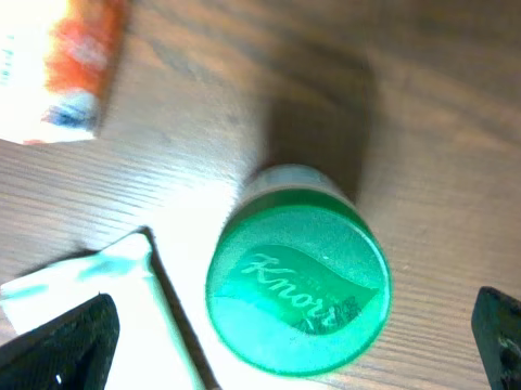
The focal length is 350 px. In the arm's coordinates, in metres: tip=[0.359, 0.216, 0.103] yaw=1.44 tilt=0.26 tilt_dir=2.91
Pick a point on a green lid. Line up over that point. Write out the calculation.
Green lid: at (297, 290)
Going straight down, the gripper lands at: (286, 281)
Offset right in the picture ≈ 0.003 m
Offset up in the picture ≈ -0.004 m
Picture right, in the arm's axes = (cos(yaw), sin(yaw)) = (cos(1.44), sin(1.44)) = (0.130, 0.991)
Picture up, in the arm's axes = (-sin(yaw), cos(yaw)) = (-0.991, 0.130)
Move = offset right × picture right + offset up × picture up = 0.003 × (0.130, 0.991) + (-0.004) × (-0.991, 0.130) = (0.004, 0.002) m
Goal = tip + move = (0.359, 0.216) + (0.004, 0.002) = (0.363, 0.218) m
Distance to move = √(0.004² + 0.002²) = 0.004 m
Lined up before the move (within 0.02 m)? 0.004 < 0.02, so yes
